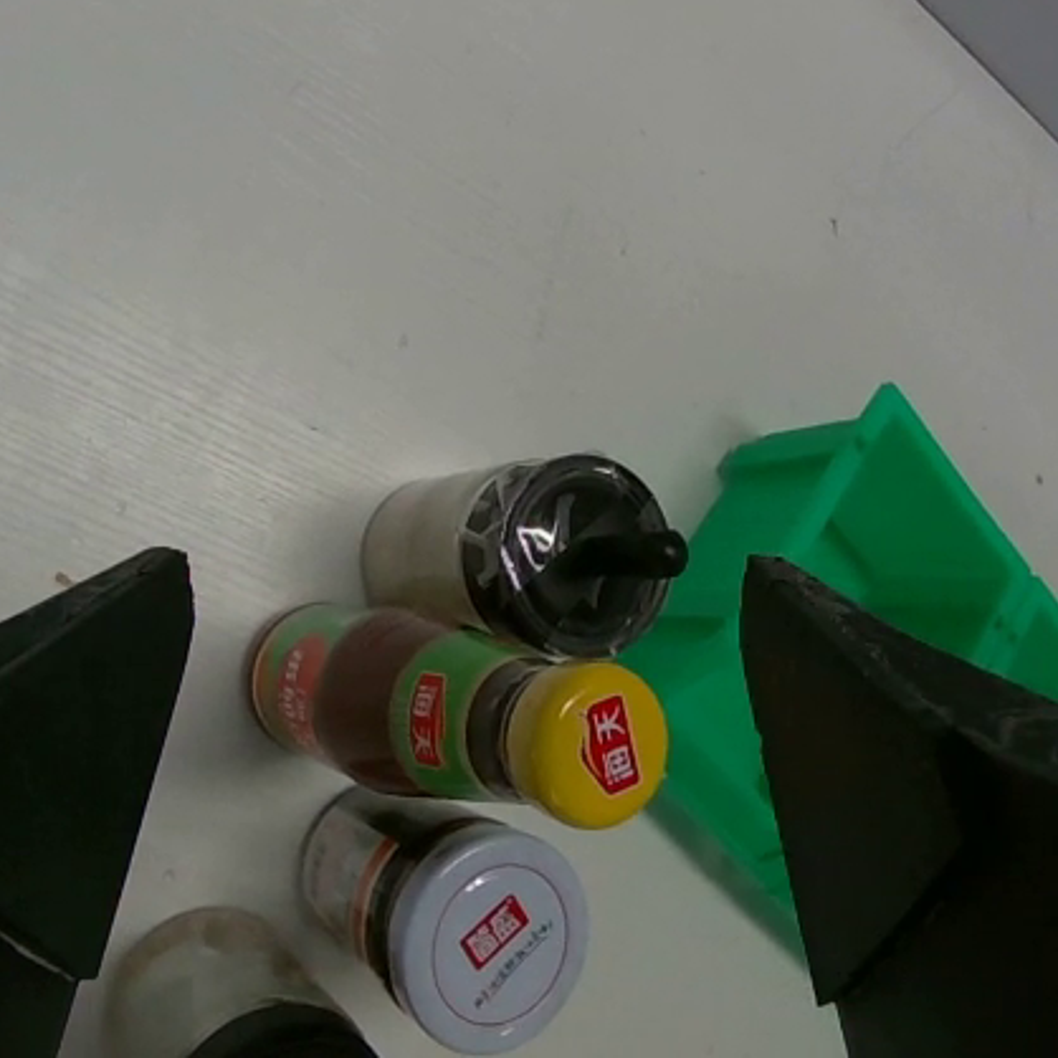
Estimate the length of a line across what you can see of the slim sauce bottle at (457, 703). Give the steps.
True span ≈ 4.0 cm
Edges: (434, 797), (475, 632)
Span in the image = sqrt((475 - 434)^2 + (797 - 632)^2) = 170 px
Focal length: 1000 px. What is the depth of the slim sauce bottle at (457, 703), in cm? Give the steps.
Distance from the camera = focal length * true span / span in the image = 1000 * 4.0 / 170 = 23.5 cm
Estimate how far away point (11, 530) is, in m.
0.322
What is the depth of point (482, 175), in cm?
42.2
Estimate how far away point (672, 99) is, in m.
0.477
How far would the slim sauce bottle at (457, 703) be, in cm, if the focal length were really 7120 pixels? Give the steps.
Distance from the camera = focal length * true span / span in the image = 7120 * 4.0 / 170 = 167.5 cm
